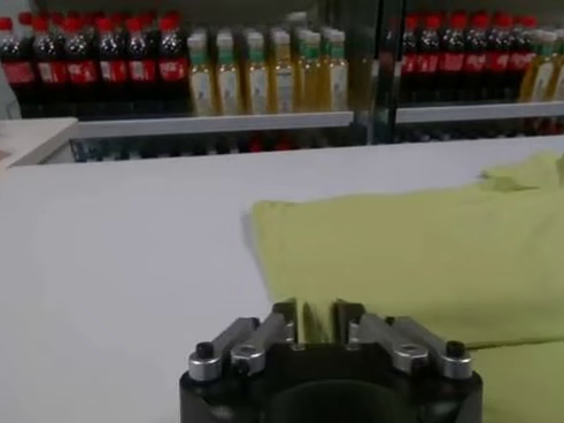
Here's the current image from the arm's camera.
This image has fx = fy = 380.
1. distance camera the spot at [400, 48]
89.5 centimeters
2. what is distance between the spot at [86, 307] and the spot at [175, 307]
6.2 centimeters
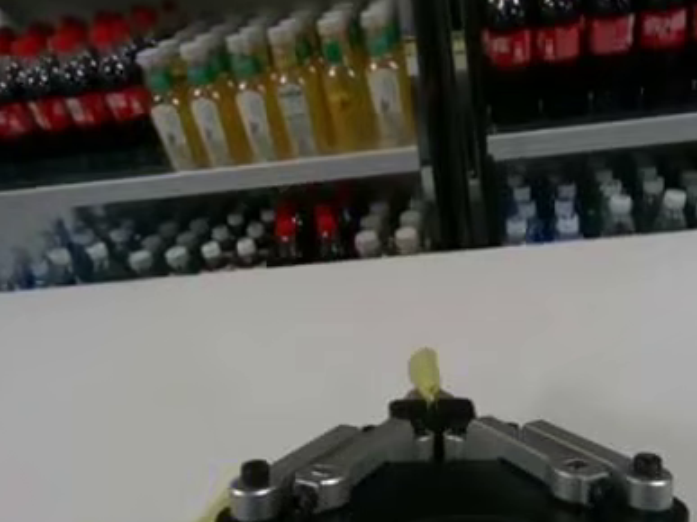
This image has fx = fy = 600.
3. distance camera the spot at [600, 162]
102.7 centimeters
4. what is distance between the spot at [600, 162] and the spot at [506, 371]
83.9 centimeters
